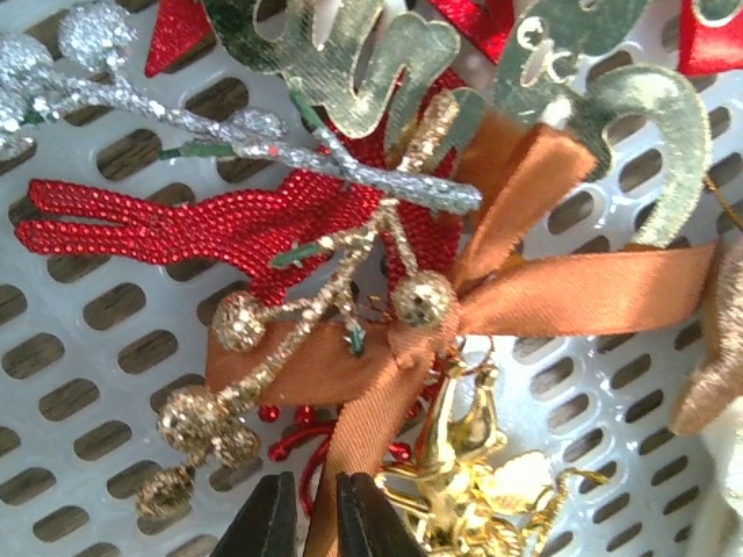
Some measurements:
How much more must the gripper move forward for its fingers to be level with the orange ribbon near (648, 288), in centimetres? 1.3 cm
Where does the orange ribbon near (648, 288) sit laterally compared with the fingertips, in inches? 2.3 in to the right
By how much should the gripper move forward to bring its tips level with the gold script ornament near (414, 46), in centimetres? 1.4 cm
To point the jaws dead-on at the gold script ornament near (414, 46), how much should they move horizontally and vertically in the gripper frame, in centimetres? 1.4 cm to the right, 7.4 cm up
